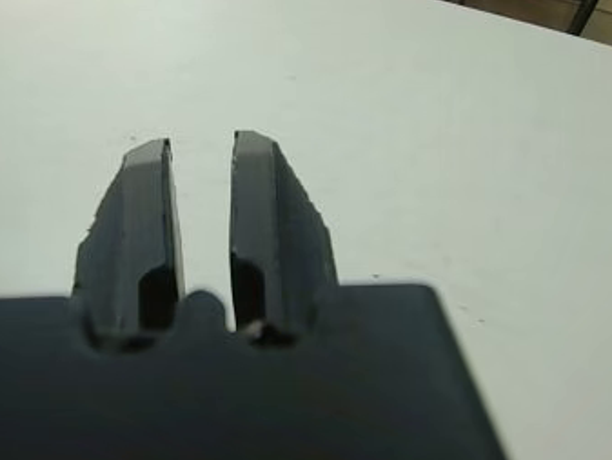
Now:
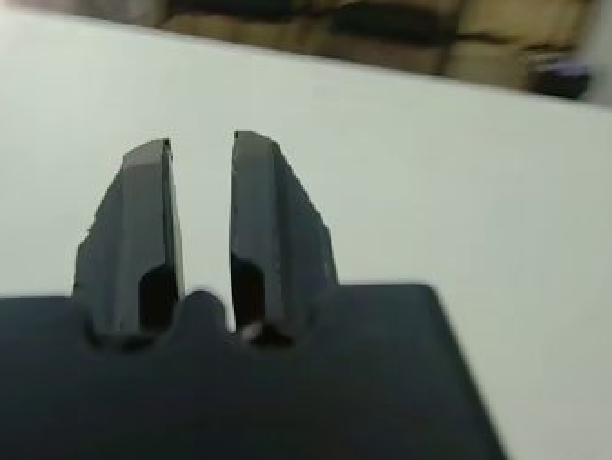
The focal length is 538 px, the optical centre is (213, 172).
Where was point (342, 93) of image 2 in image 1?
[456, 41]
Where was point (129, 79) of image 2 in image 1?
[229, 4]
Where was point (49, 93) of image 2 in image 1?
[148, 12]
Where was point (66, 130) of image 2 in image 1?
[161, 51]
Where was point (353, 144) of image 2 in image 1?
[461, 99]
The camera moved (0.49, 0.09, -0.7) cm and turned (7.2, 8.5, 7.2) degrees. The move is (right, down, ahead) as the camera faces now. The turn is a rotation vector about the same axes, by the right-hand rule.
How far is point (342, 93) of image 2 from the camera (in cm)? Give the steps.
In image 1: (456, 41)
Lens distortion: small
Corrected for the turn = (456, 41) rotated by (-7.2, -8.5, -7.2) degrees = (348, 93)
Parallax in x = 348 - 342 = 6 px, too small to triangulate
Estimated depth ≈ 53.1 cm
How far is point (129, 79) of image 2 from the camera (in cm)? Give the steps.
In image 1: (229, 4)
Lens distortion: small
Corrected for the turn = (229, 4) rotated by (-7.2, -8.5, -7.2) degrees = (133, 79)
Parallax in x = 133 - 129 = 4 px, too small to triangulate
Estimated depth ≈ 52.0 cm
